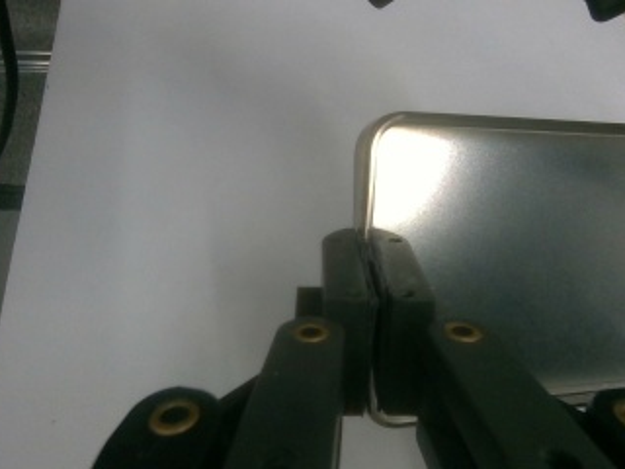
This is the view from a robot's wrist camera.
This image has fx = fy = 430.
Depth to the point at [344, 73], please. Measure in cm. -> 28.4 centimeters.
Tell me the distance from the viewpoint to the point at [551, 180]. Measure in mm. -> 134 millimeters.
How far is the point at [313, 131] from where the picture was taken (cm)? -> 25.1 centimeters.
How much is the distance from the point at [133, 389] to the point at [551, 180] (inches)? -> 6.6 inches.
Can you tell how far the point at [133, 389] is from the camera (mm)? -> 162 millimeters.
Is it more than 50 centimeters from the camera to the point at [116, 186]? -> No.
